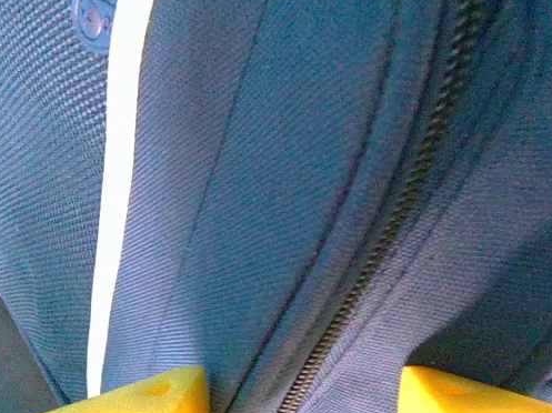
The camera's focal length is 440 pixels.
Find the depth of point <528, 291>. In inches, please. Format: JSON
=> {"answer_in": 2.8}
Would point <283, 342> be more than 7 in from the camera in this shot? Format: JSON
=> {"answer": false}
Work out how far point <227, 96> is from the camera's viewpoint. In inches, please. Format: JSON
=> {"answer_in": 3.1}
